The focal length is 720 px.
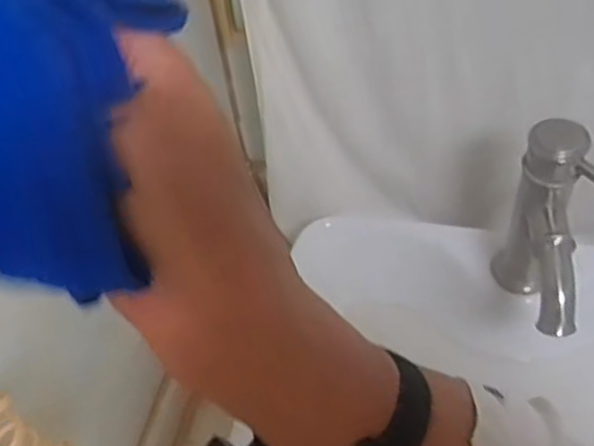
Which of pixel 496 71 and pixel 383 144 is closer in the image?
pixel 496 71

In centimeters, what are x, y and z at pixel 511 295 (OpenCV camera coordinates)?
(21.7, 7.5, 72.8)

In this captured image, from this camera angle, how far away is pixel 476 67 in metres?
0.718

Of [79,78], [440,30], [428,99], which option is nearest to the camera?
[79,78]

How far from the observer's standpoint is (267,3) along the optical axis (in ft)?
2.352

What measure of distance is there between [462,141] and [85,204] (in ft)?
2.096

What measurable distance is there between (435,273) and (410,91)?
0.624 feet

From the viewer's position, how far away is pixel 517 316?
734 mm

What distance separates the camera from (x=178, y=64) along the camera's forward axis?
0.756 feet

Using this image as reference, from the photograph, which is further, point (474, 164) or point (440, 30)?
point (474, 164)

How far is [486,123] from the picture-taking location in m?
0.760

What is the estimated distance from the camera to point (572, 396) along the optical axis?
2.537ft

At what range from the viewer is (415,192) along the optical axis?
0.863 m

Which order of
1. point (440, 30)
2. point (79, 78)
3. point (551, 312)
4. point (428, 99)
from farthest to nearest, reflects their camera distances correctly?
1. point (428, 99)
2. point (440, 30)
3. point (551, 312)
4. point (79, 78)

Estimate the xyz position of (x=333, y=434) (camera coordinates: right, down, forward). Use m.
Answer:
(0.014, 0.081, 0.268)

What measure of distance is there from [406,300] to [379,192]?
5.96 inches

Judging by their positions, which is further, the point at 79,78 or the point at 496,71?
the point at 496,71

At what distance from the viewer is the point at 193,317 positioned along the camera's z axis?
8.95 inches

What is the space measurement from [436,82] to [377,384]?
52.4 cm

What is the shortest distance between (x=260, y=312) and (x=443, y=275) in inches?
21.43

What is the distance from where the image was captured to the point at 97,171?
0.201 metres

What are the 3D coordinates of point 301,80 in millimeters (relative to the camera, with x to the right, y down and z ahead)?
(5, -151, 784)

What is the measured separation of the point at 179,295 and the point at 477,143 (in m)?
0.617
